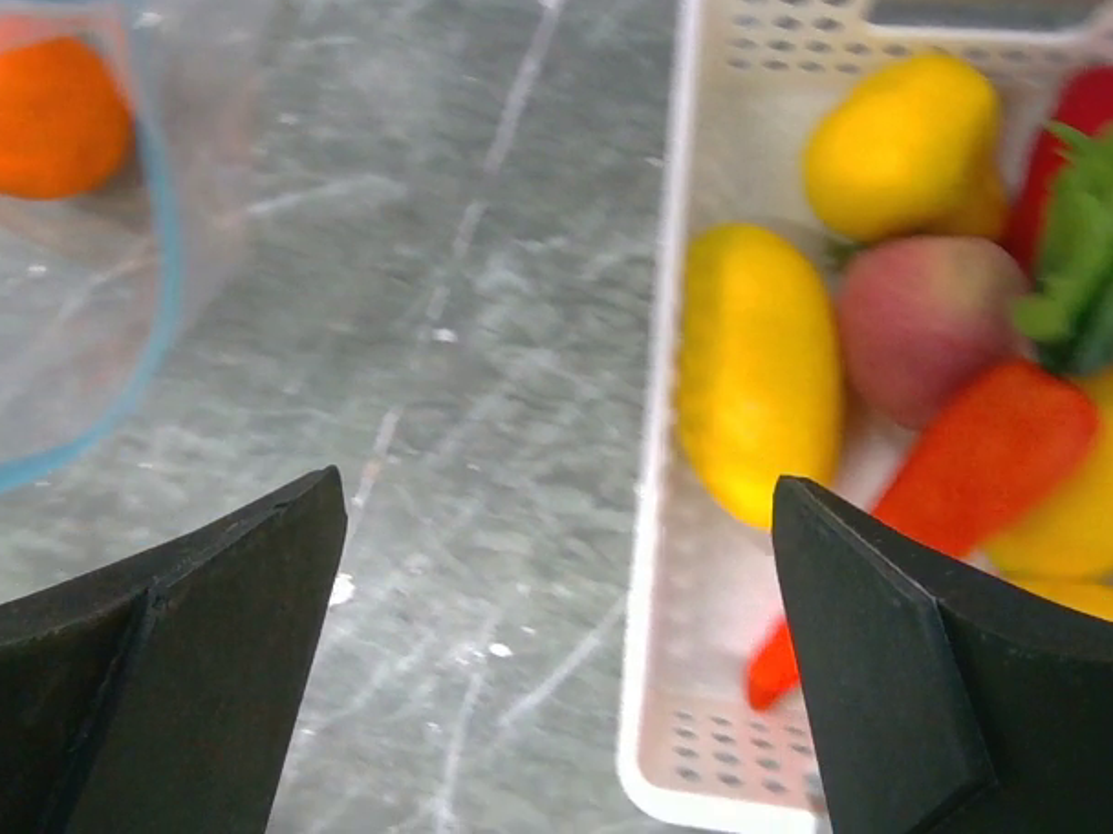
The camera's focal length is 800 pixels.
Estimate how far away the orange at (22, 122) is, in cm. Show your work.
Actual size ≈ 7.2 cm
Edges: (22, 17), (22, 198)
Apparent size = 198 - 17 = 181 px
Depth = focal length * actual size / apparent size = 800 * 7.2 / 181 = 31.8 cm
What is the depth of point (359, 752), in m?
0.357
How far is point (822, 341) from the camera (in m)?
0.297
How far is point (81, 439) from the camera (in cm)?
37.5
